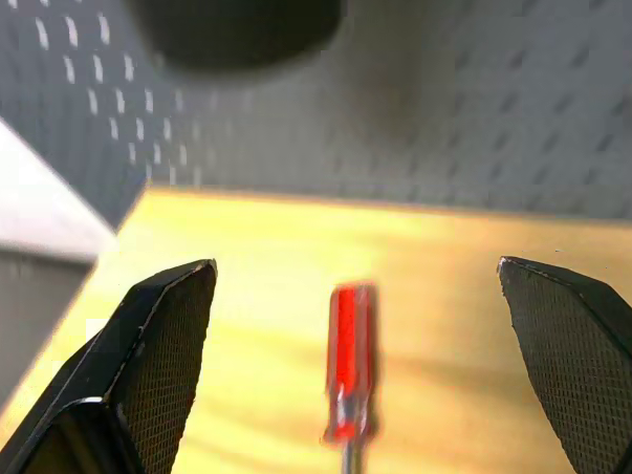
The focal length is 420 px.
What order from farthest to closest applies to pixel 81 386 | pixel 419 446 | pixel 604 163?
1. pixel 604 163
2. pixel 419 446
3. pixel 81 386

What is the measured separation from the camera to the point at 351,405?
202mm

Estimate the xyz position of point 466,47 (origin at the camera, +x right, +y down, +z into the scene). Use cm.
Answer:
(7.5, -9.5, 20.3)

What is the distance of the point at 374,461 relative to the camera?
19.5 cm

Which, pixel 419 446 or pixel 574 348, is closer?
pixel 574 348

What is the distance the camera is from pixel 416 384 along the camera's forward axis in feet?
0.692

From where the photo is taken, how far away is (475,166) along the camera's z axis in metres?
0.258

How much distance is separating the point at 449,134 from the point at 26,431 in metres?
0.242

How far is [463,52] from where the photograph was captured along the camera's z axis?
8.07 inches

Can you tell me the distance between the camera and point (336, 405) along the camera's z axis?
205 millimetres

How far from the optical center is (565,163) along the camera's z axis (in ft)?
0.790

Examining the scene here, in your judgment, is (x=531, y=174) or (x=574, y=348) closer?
(x=574, y=348)

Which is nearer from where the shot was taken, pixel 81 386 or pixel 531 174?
pixel 81 386

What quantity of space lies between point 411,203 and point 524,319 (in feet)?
0.695

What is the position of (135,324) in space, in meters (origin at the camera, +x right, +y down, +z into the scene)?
(-0.029, 0.014, 0.067)

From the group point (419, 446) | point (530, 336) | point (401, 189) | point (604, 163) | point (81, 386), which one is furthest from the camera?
point (401, 189)

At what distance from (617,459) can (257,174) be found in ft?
0.935

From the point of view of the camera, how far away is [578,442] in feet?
0.237

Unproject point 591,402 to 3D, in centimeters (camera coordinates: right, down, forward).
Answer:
(4.7, 2.8, 6.9)

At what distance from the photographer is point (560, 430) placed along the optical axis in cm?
7.8

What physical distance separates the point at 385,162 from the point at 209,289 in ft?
0.668

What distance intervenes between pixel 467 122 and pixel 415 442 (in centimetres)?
17.5
